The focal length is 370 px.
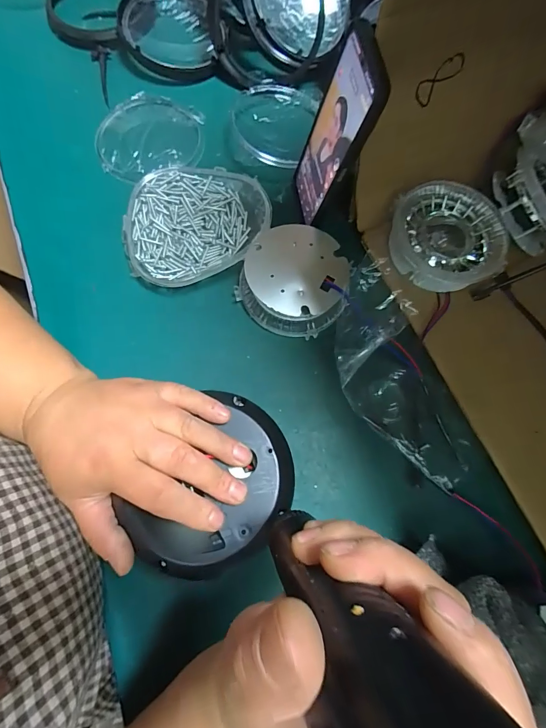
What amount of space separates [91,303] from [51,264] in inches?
5.81

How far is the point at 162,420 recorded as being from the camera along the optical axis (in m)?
0.246

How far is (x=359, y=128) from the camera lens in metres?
0.291

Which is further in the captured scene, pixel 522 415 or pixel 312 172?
pixel 522 415

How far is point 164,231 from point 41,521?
0.931 feet

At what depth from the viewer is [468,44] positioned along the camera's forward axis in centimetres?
29.8

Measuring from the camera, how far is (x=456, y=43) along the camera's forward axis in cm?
29.3

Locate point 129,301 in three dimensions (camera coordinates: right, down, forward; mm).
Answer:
(-447, -195, 1146)

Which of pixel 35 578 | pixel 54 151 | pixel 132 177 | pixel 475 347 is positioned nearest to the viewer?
pixel 35 578

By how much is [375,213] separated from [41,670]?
0.446m

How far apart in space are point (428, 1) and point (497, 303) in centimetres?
30.8

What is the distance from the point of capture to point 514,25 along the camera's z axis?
11.52 inches

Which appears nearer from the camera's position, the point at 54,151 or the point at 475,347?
the point at 475,347

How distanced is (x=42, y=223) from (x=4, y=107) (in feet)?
0.915

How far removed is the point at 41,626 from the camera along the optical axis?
0.212m

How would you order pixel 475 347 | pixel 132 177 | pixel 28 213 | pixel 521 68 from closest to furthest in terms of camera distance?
pixel 521 68, pixel 132 177, pixel 475 347, pixel 28 213

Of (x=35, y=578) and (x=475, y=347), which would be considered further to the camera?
(x=475, y=347)

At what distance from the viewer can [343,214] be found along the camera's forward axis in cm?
41.4

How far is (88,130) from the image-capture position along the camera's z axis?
0.757 meters

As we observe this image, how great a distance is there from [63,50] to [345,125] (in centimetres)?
57.6

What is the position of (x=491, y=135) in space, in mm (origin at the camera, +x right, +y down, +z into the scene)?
(223, -232, 375)

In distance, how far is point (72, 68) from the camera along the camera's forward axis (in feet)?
2.061

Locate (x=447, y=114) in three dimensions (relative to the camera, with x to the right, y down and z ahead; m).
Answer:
(0.162, -0.233, 0.344)
